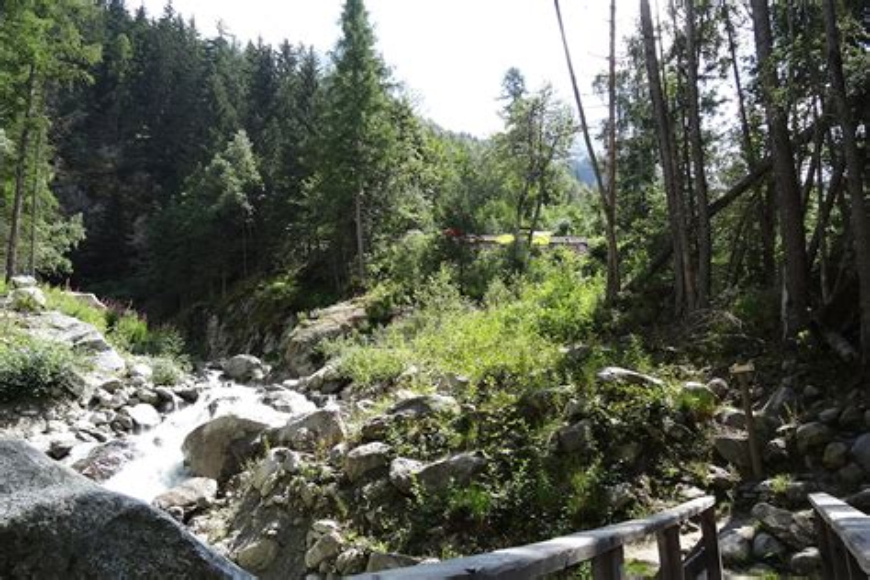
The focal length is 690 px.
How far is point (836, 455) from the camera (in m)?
6.430
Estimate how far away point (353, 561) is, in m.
5.918
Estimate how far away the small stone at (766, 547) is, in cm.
546.9
